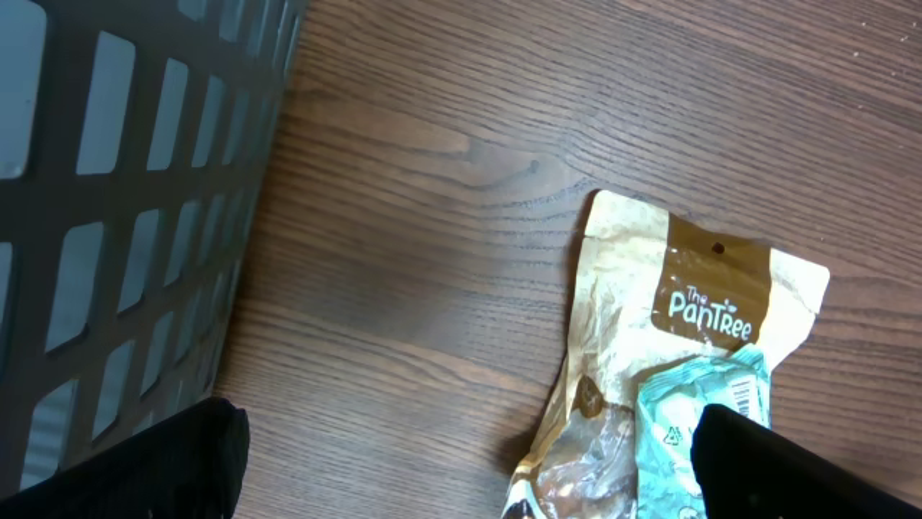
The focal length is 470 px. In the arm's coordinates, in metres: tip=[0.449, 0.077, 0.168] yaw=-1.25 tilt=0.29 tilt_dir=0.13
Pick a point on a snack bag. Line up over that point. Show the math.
Snack bag: pixel (689, 293)
Going straight down, the gripper lands at: (445, 267)
Gap right in the picture ≈ 0.129 m
Gap up in the picture ≈ -0.008 m
Picture right, in the arm's axes = (cos(yaw), sin(yaw)) = (cos(-1.25), sin(-1.25)) = (0.315, -0.949)
Picture up, in the arm's axes = (-sin(yaw), cos(yaw)) = (0.949, 0.315)
Move = gap right × picture right + gap up × picture up = 0.129 × (0.315, -0.949) + (-0.008) × (0.949, 0.315) = (0.033, -0.125) m
New position = tip + move = (0.449, 0.077) + (0.033, -0.125) = (0.482, -0.048) m
Distance to move = √(0.033² + (-0.125)²) = 0.129 m
Lined up before the move (within 0.02 m)? 0.129 ≥ 0.02, so no
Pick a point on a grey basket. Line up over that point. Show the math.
Grey basket: pixel (141, 80)
Going straight down, the gripper lands at: (445, 267)
Gap right in the picture ≈ -0.071 m
Gap up in the picture ≈ 0.071 m
Picture right, in the arm's axes = (cos(yaw), sin(yaw)) = (cos(-1.25), sin(-1.25)) = (0.315, -0.949)
Picture up, in the arm's axes = (-sin(yaw), cos(yaw)) = (0.949, 0.315)
Move = gap right × picture right + gap up × picture up = -0.071 × (0.315, -0.949) + 0.071 × (0.949, 0.315) = (0.045, 0.090) m
New position = tip + move = (0.449, 0.077) + (0.045, 0.090) = (0.494, 0.167) m
Distance to move = √(0.045² + 0.090²) = 0.101 m
Lined up before the move (within 0.02 m)? 0.101 ≥ 0.02, so no
